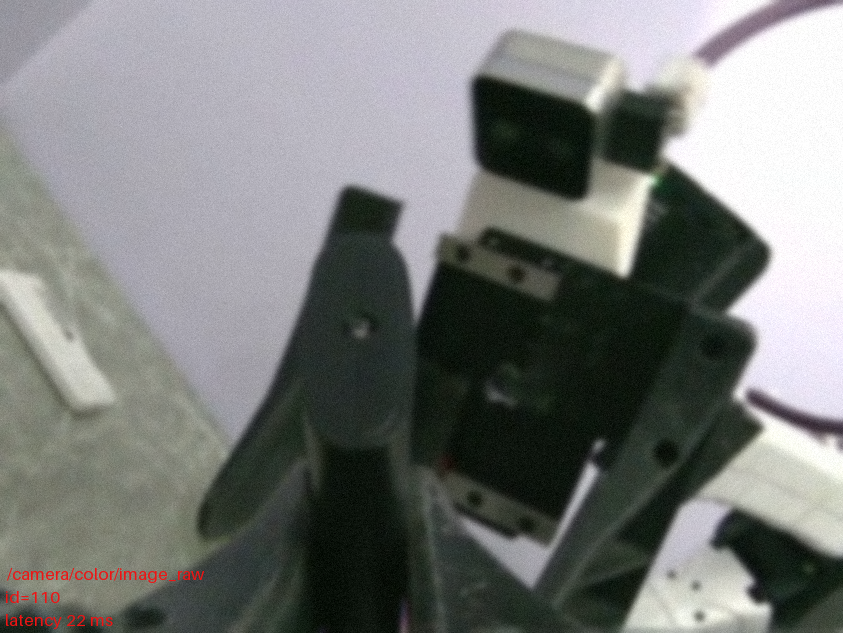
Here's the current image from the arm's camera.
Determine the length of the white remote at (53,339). It's about 13 cm long.
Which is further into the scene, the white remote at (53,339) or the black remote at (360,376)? The white remote sits farther back.
